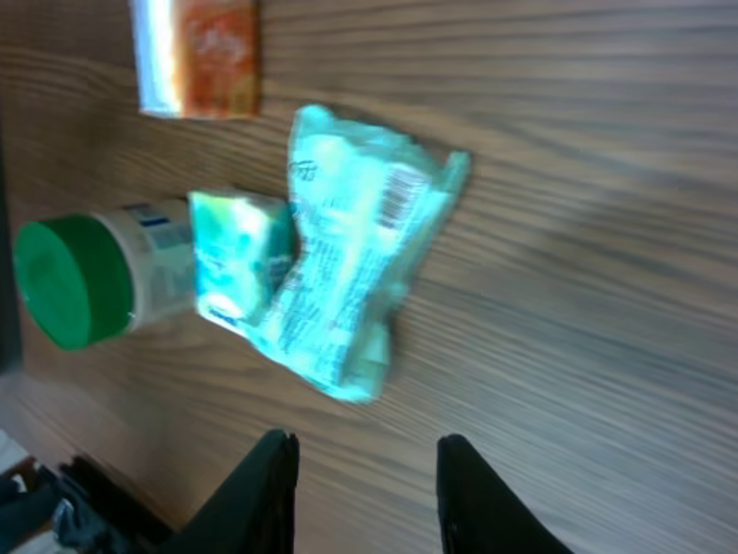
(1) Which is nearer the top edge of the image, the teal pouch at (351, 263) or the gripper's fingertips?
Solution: the teal pouch at (351, 263)
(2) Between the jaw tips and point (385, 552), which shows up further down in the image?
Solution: point (385, 552)
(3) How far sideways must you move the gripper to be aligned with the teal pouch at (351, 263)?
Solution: 1.2 cm left
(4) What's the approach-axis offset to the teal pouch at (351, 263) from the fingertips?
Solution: 12.1 cm
